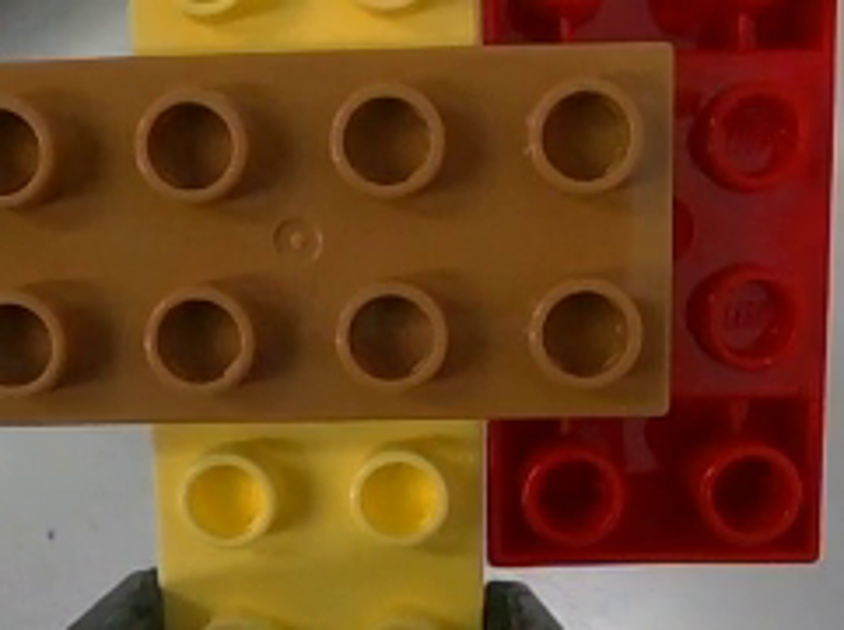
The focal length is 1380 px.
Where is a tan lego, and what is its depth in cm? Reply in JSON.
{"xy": [236, 236], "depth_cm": 11.2}
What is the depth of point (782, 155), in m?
0.125
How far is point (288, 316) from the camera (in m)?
0.113
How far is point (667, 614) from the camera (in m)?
0.247
